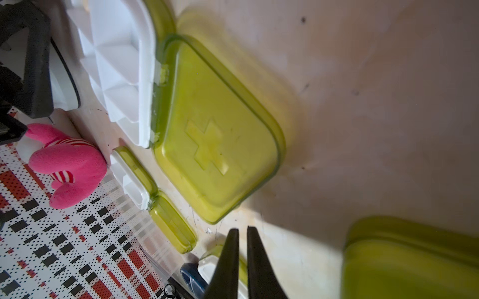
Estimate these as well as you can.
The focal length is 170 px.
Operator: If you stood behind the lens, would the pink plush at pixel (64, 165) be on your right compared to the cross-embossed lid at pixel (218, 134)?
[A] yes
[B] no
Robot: B
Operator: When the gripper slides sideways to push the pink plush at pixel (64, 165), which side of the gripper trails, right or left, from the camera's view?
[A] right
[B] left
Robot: A
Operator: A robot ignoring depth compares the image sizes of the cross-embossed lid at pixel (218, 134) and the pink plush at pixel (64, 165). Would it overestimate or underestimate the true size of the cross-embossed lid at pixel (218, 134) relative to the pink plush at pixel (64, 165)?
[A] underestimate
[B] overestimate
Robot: B
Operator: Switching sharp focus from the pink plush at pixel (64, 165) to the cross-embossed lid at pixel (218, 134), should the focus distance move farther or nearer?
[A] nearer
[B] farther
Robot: A
